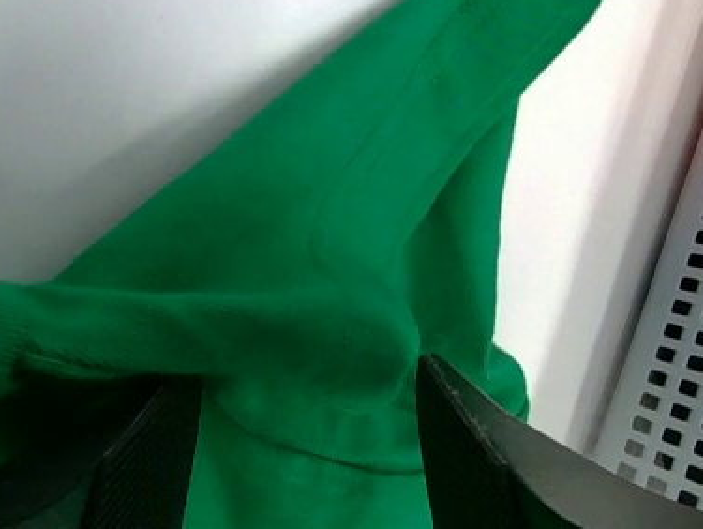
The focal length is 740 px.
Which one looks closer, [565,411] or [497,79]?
[497,79]

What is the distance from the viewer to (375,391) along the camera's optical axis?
0.534 ft

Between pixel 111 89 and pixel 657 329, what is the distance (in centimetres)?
26.5

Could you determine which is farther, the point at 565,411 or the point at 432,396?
the point at 565,411

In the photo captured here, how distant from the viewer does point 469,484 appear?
0.318 feet

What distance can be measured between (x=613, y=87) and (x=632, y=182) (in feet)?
0.163

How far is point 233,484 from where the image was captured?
6.07 inches

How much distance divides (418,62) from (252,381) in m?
0.085

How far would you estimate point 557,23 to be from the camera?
19.5cm

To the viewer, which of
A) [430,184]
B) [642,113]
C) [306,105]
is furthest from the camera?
[642,113]

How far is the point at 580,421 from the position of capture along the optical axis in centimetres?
32.3

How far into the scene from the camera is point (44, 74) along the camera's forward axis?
0.387 feet

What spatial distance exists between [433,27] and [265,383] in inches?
3.68

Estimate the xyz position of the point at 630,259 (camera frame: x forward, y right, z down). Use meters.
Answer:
(0.324, 0.121, -0.002)

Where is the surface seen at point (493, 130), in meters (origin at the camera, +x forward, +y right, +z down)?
(0.197, 0.038, -0.036)

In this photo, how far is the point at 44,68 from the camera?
0.387 feet

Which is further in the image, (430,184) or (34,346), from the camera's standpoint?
(430,184)

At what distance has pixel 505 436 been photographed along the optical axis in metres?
0.098

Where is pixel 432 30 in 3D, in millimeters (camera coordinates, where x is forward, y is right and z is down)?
(176, 19, -56)

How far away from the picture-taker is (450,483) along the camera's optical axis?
0.109 meters

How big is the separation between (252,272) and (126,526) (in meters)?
0.063

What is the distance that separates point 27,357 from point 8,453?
22 mm

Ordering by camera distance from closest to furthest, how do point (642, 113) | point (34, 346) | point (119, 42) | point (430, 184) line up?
1. point (34, 346)
2. point (119, 42)
3. point (430, 184)
4. point (642, 113)
